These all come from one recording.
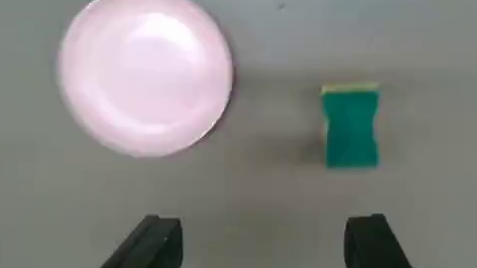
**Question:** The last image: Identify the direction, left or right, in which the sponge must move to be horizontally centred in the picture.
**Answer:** Left

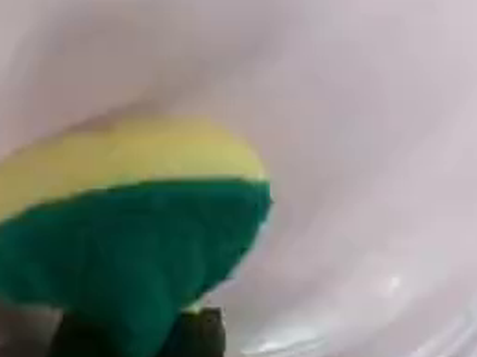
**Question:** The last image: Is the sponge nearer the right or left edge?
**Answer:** Left

